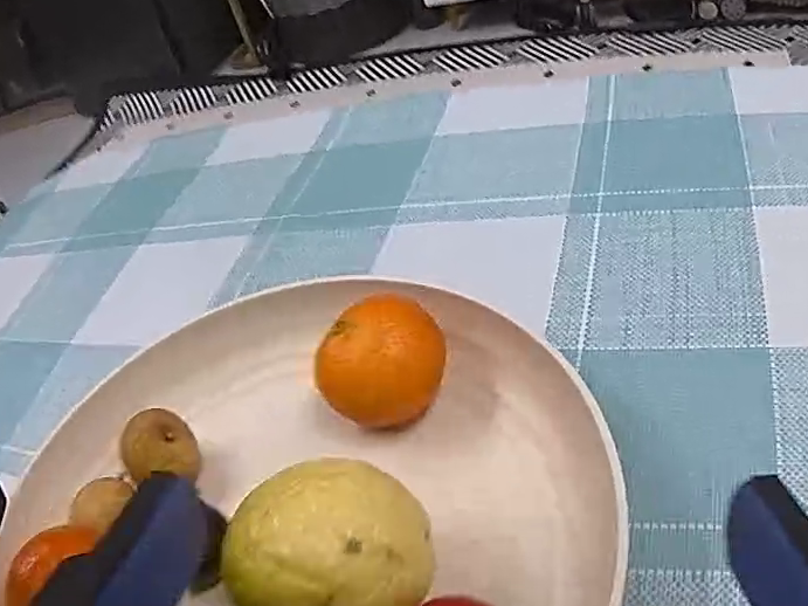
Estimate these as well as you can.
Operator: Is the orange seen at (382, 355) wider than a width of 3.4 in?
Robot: no
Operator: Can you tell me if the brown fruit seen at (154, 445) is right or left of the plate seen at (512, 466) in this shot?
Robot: left
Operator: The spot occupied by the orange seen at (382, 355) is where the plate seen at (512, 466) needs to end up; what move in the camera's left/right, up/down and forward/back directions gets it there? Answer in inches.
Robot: left 1.4 in, then up 1.2 in, then forward 0.1 in
